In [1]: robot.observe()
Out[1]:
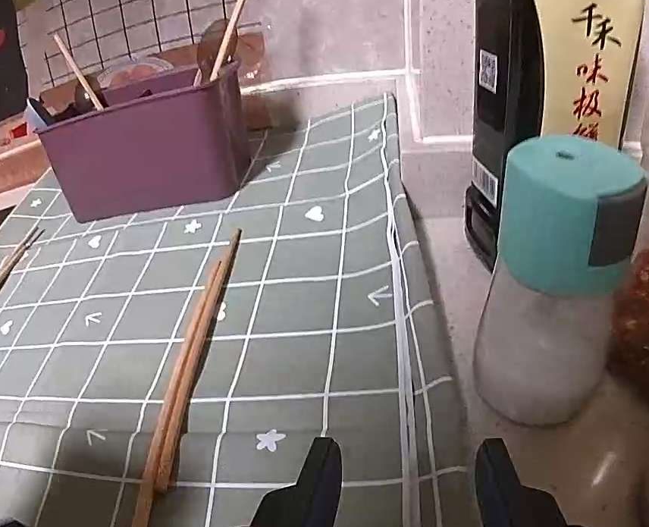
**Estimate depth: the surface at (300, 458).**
0.187 metres

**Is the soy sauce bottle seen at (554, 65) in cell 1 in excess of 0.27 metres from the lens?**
No

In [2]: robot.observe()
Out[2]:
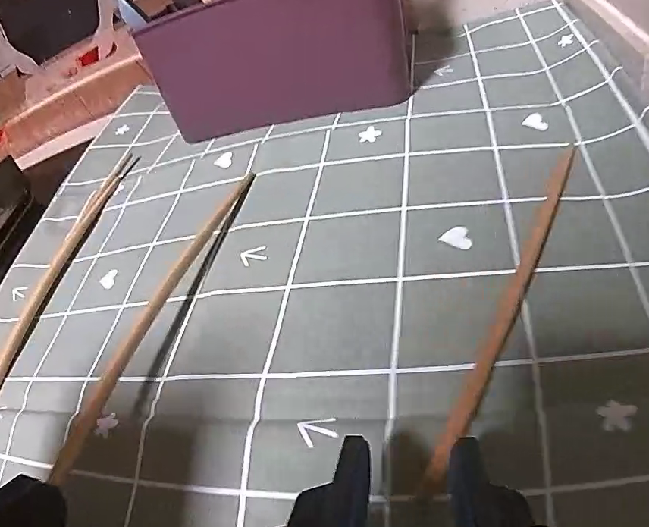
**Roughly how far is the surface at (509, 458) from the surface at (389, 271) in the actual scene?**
0.096 metres

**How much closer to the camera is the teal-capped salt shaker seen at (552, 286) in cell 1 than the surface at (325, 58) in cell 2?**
0.146 metres

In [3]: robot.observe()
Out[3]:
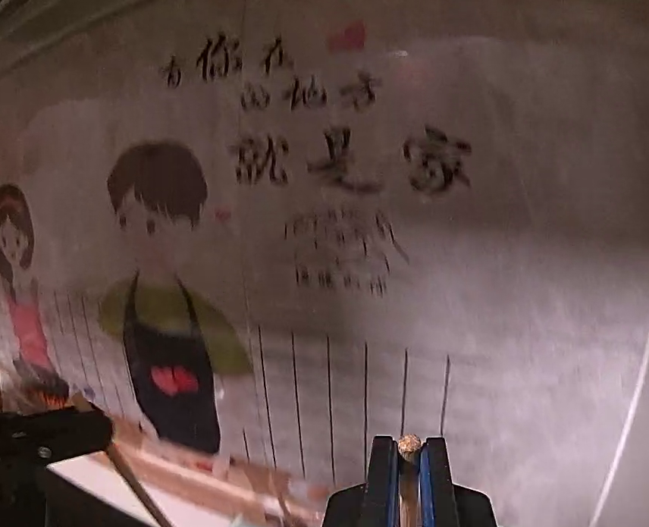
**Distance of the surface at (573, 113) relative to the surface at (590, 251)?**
0.117 metres

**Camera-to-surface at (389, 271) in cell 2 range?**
0.199 metres

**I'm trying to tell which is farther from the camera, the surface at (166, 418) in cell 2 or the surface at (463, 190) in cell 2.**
The surface at (463, 190) in cell 2

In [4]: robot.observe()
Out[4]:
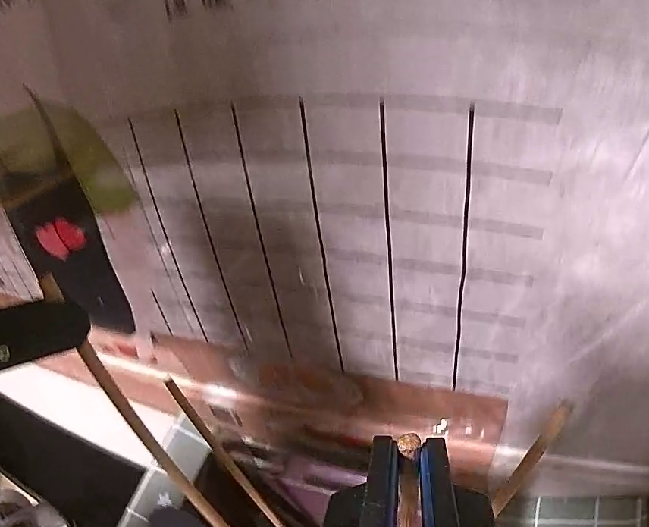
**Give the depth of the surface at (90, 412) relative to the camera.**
0.487 metres

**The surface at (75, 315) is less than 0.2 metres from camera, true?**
Yes

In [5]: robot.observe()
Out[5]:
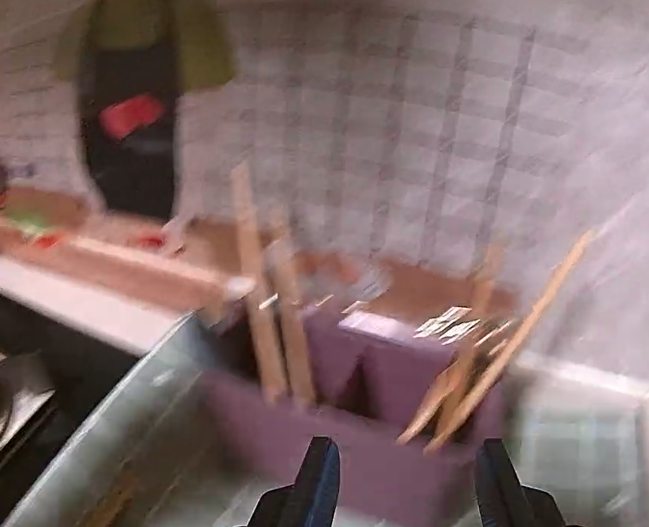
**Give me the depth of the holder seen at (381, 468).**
0.253 metres

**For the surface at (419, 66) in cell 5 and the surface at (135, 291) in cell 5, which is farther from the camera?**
The surface at (135, 291) in cell 5

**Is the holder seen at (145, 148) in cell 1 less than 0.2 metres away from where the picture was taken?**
No

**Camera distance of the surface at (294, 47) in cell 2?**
0.286 metres

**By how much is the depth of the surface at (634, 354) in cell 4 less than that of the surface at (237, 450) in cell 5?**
0.086 metres

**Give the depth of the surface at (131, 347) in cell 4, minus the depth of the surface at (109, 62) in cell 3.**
-0.067 metres

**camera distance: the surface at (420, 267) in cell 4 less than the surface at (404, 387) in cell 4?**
Yes

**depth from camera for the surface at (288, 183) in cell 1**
0.397 metres

